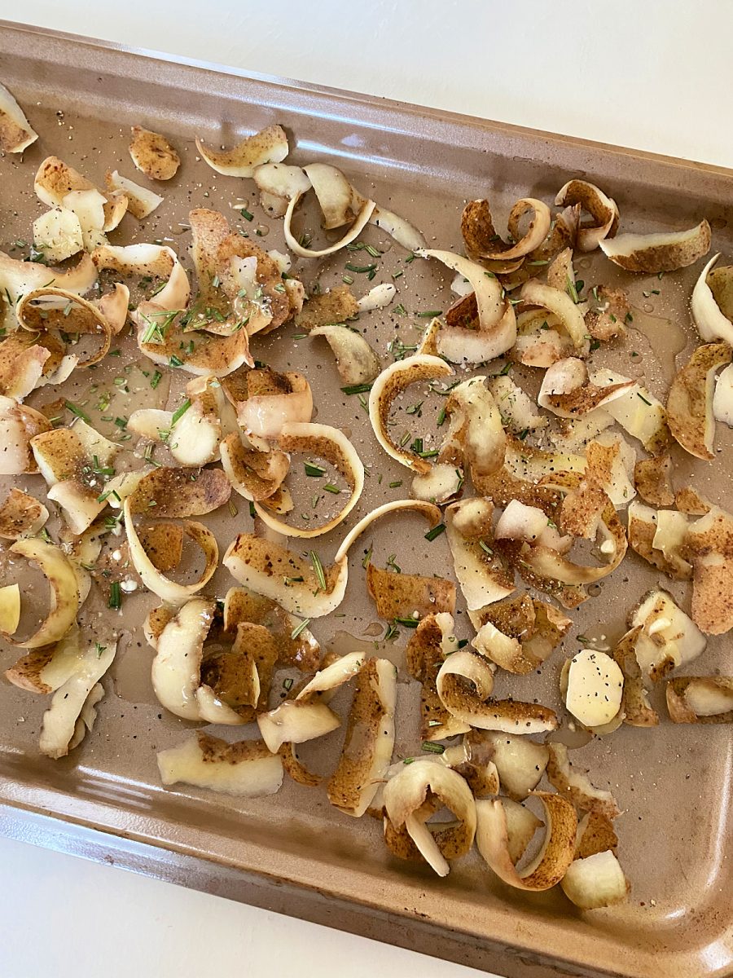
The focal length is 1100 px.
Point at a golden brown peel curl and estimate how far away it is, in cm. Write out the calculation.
Position in the image: (366, 739)
Edge pixels: (348, 813), (384, 659)
Span in pixels = sqrt((384 - 348)^2 + (813 - 659)^2) = 158 px
True span ≈ 7.5 cm
Distance from the camera = focal length * true span / span in pixels = 1100 * 7.5 / 158 = 52.2 cm
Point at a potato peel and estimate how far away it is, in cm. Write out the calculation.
Position in the image: (659, 249)
Edge pixels: (606, 255), (709, 244)
Span in pixels = sqrt((709 - 606)^2 + (255 - 244)^2) = 104 px
True span ≈ 5.4 cm
Distance from the camera = focal length * true span / span in pixels = 1100 * 5.4 / 104 = 57.1 cm
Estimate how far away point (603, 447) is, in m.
0.55
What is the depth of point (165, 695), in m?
0.52
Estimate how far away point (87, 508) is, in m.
0.53
